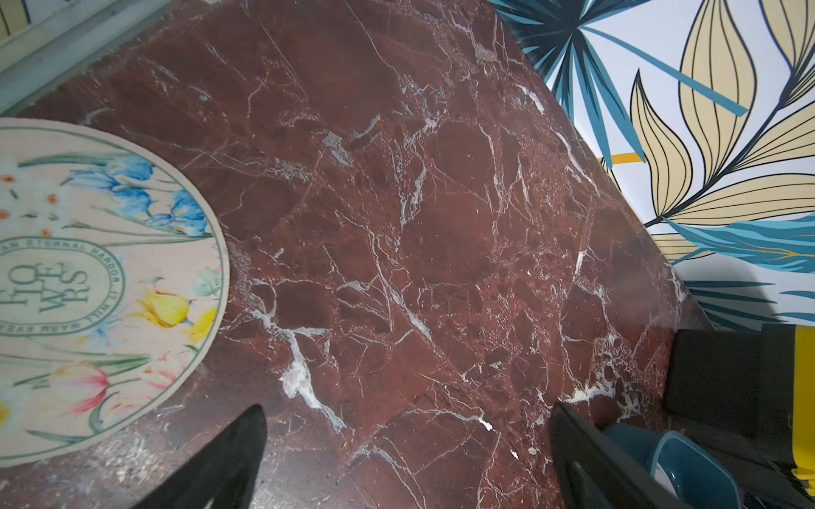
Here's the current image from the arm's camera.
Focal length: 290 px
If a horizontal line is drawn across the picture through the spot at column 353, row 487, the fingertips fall above it.
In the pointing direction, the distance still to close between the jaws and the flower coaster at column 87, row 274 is 8.4 cm.
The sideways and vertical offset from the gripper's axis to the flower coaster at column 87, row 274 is 19.1 cm left and 0.0 cm up.
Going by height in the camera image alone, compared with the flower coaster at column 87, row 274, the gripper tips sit lower.
